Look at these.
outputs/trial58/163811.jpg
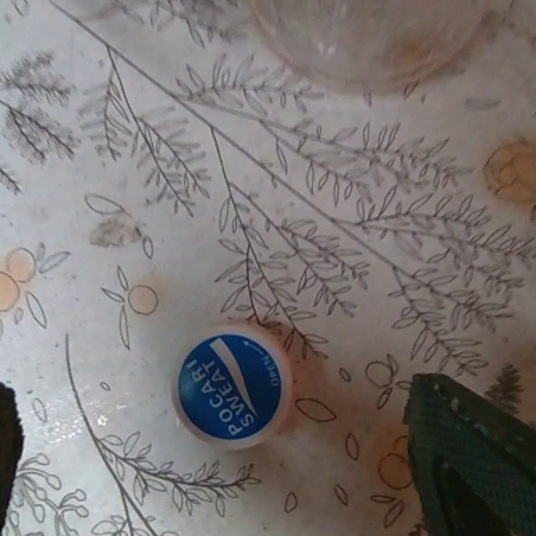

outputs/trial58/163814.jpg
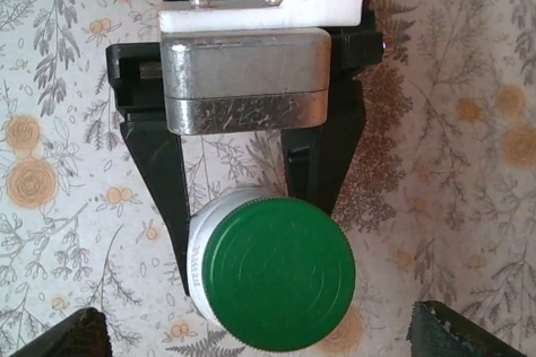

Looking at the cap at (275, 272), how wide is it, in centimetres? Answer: 3.9
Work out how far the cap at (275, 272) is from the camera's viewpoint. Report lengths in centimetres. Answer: 11.1
